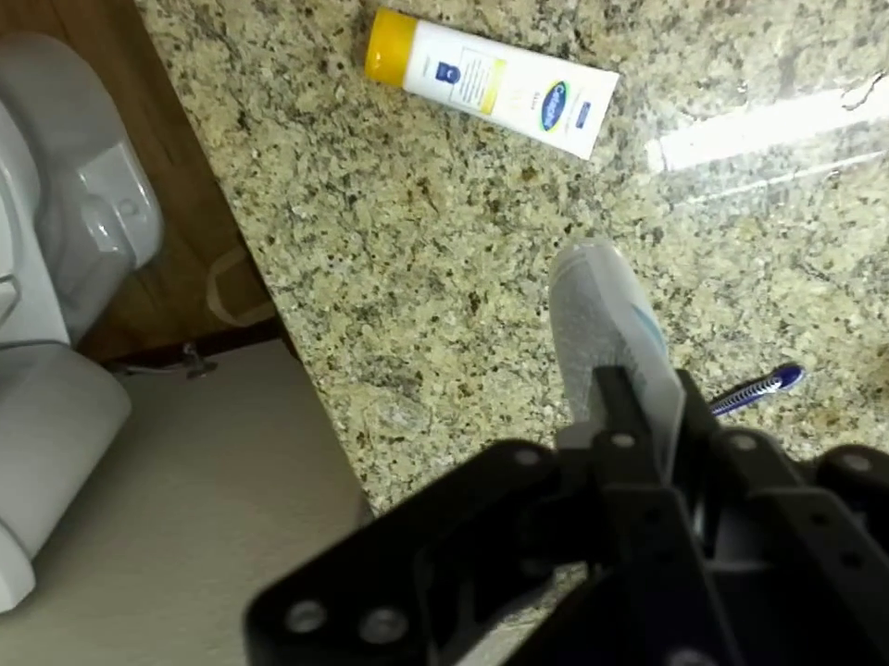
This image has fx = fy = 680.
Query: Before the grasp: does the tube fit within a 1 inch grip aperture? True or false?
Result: False
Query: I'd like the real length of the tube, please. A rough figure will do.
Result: Approximately 6 inches
